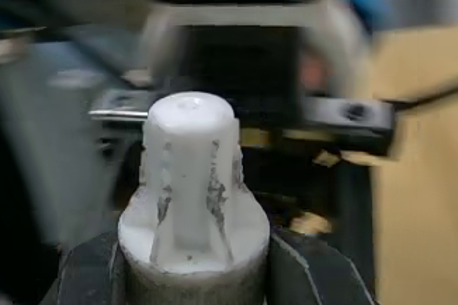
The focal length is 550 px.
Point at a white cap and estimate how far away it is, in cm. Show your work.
Location: (193, 226)
Opposite edges: (121, 217), (268, 231)
Size in pixels = sqrt((268 - 121)^2 + (231 - 217)^2) = 148 px
Actual size: about 2.4 cm
Depth = focal length * actual size / size in pixels = 550 * 2.4 / 148 = 8.9 cm
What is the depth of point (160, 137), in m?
0.084
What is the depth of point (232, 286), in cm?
8.6
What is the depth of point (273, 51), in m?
0.135
